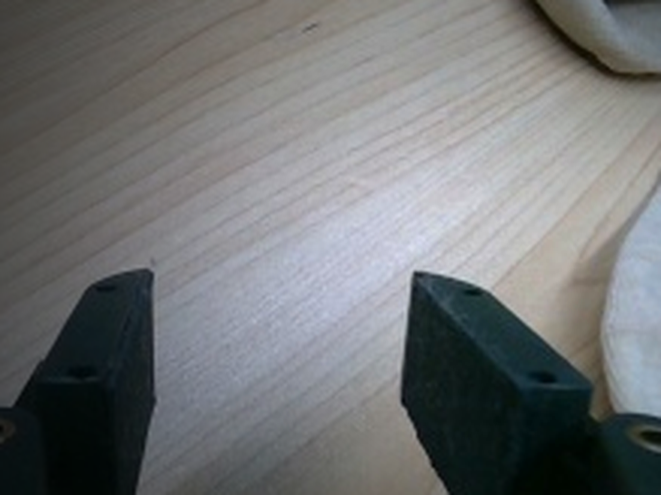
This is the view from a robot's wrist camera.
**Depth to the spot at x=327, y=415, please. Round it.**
13cm

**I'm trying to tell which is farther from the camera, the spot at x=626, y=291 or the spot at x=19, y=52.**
the spot at x=19, y=52

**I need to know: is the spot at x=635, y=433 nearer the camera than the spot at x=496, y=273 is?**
yes

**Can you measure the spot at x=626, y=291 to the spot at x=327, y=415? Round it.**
7cm

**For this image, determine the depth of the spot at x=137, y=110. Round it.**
18cm

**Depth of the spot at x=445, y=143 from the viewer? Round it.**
18cm

